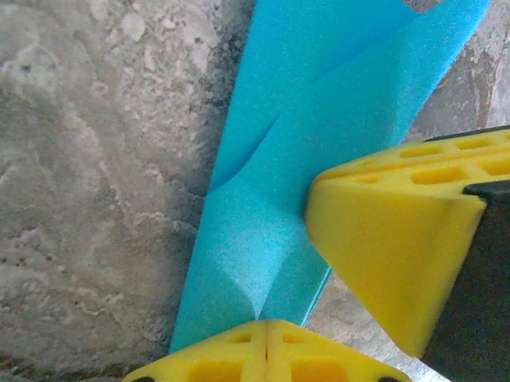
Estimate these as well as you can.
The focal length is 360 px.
In the end effector frame, the vertical misalignment between the approach axis and the blue paper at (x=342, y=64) is 6.5 cm up.
The side offset from the fingertips to the blue paper works out to 1.9 cm to the right.
The blue paper lies ahead of the gripper tips, along the gripper axis, by 2.5 cm.
